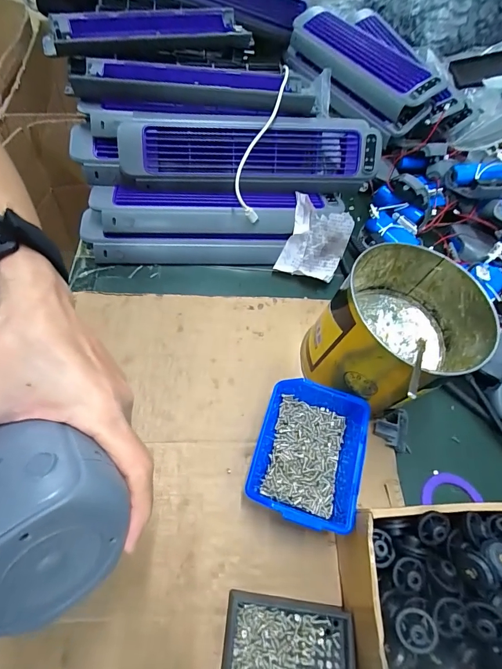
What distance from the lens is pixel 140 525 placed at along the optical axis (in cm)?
19.1

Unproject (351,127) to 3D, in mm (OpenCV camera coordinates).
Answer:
(116, -242, 418)

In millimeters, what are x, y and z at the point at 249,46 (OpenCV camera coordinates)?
(-2, -421, 508)

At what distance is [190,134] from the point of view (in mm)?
378

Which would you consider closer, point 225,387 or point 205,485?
point 205,485

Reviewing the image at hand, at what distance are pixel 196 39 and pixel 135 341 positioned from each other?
41.1cm

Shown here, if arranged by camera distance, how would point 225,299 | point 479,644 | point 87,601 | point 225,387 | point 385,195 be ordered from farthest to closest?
1. point 385,195
2. point 225,299
3. point 225,387
4. point 87,601
5. point 479,644

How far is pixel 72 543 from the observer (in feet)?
0.547

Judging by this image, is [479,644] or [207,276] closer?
[479,644]

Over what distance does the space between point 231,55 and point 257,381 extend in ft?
1.557

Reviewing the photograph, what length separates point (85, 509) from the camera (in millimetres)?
160

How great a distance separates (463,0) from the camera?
58.1 cm

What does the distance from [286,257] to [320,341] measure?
137 millimetres

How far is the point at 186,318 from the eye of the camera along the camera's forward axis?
0.393m

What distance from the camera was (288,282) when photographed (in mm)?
436

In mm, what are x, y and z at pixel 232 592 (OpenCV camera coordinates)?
(-15, 199, 289)

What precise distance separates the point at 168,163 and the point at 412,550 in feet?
1.345

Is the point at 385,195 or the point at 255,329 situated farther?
the point at 385,195

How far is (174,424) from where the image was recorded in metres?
0.338

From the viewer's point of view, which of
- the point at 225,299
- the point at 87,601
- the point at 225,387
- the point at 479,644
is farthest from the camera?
the point at 225,299

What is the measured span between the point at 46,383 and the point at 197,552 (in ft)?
0.660

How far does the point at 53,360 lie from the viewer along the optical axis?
186 mm

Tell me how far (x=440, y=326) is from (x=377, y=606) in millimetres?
235
